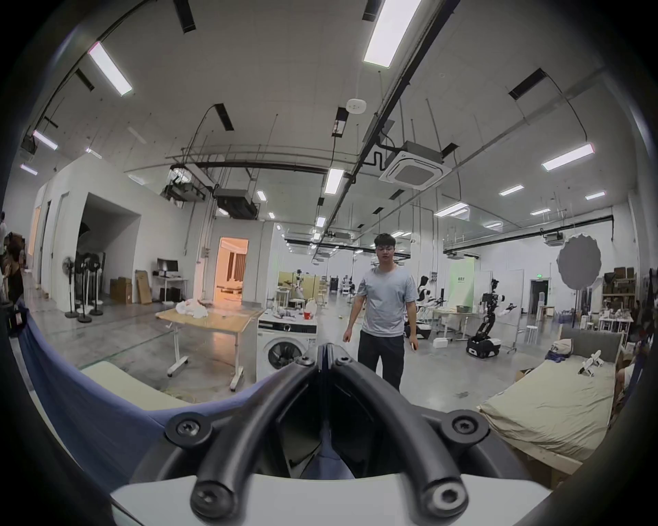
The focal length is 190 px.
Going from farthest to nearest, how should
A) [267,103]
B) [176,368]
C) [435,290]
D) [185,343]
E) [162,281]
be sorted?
[435,290]
[162,281]
[267,103]
[185,343]
[176,368]

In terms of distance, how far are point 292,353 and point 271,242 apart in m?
5.333

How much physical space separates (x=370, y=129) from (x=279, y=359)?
18.217 ft

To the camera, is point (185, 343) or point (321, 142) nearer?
point (185, 343)

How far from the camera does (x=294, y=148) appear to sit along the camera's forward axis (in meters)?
5.605

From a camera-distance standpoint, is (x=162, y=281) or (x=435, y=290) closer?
(x=162, y=281)

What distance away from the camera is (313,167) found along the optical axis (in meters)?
4.255

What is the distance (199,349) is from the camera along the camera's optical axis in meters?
2.403

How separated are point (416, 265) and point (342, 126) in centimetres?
530.9

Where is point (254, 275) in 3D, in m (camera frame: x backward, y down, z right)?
(-6.537, 0.421, -2.630)

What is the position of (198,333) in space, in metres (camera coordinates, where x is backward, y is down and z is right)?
(-3.094, 1.356, -2.552)

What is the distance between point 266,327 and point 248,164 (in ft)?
13.101

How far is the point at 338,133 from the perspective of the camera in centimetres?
481.9

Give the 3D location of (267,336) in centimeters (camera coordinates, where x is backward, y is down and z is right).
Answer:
(-176.7, 71.2, -60.8)

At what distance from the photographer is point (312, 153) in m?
5.816

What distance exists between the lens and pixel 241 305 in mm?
6291

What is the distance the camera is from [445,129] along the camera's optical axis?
3.748m

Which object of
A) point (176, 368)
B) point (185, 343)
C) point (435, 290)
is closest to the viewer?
point (176, 368)

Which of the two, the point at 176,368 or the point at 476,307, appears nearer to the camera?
the point at 176,368

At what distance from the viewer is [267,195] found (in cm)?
858.9

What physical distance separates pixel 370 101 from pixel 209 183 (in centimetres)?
461.0

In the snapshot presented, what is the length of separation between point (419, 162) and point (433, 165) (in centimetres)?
25.3

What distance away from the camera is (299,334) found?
1812 millimetres
